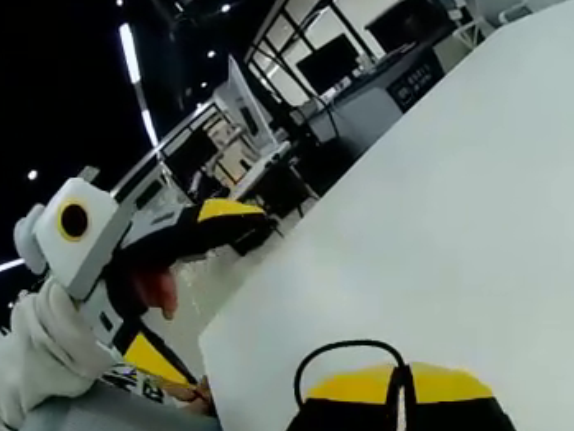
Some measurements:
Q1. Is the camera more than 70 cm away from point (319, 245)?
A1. No.

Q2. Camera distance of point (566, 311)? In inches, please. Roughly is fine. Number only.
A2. 6

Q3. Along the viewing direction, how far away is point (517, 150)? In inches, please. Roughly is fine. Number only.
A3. 12

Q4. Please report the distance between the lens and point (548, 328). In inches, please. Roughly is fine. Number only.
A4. 6

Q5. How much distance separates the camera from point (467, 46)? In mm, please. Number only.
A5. 2009

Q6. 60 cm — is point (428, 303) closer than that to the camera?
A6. Yes.

